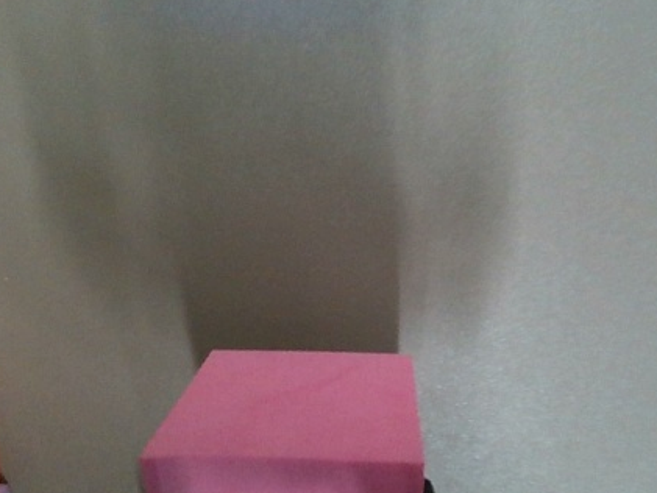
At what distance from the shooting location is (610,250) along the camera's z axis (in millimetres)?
183

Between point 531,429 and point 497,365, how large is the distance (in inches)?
1.03

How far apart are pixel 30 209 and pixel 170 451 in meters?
0.12

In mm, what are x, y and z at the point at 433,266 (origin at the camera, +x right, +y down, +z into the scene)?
(33, 6, 191)

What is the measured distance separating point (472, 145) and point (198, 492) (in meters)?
0.12

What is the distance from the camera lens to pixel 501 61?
0.580 ft

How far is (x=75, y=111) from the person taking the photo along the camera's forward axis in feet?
0.64

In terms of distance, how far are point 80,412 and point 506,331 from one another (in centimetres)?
15.4

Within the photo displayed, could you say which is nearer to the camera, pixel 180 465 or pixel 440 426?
pixel 180 465

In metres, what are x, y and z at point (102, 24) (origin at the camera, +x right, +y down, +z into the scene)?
(-0.068, -0.067, 0.188)

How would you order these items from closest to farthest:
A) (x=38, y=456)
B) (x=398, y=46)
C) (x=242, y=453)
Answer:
(x=242, y=453), (x=398, y=46), (x=38, y=456)

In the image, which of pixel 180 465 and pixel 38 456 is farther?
pixel 38 456

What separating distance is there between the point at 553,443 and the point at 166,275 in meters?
0.14

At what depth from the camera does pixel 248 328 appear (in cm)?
20.3

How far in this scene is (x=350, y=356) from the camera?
176 millimetres

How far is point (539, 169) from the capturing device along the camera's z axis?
0.18 m

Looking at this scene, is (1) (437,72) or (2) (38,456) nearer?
(1) (437,72)

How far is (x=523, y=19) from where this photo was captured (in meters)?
0.17

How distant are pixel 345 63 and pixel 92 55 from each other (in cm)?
7.8

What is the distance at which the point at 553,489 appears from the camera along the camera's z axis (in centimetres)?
20.1

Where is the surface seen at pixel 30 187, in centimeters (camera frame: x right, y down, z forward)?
(-9.8, -1.9, 20.2)

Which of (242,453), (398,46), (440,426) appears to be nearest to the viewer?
(242,453)

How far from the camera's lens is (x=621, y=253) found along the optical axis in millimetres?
183
